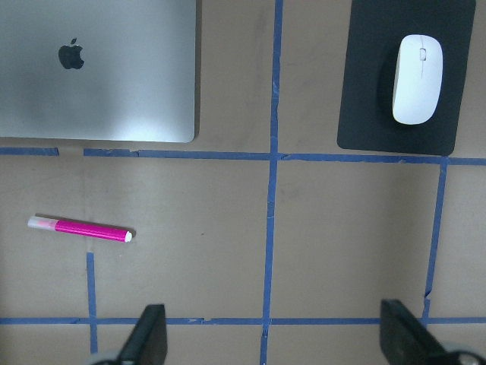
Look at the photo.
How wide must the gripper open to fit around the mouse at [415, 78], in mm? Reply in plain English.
The real width of the mouse at [415, 78] is roughly 62 millimeters.
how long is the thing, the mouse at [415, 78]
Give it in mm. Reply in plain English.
Measured along its longest side, the mouse at [415, 78] is about 114 millimeters.
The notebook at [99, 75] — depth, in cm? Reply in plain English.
The camera sees the notebook at [99, 75] at a depth of 43.8 centimeters.
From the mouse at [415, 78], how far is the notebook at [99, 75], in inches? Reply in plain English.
The real-world distance between the mouse at [415, 78] and the notebook at [99, 75] is approximately 15.7 inches.
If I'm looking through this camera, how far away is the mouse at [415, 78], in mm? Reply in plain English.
From the lens, the mouse at [415, 78] is about 447 millimeters away.
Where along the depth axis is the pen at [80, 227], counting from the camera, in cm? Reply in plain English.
The z-distance from the camera to the pen at [80, 227] is 46.9 centimeters.
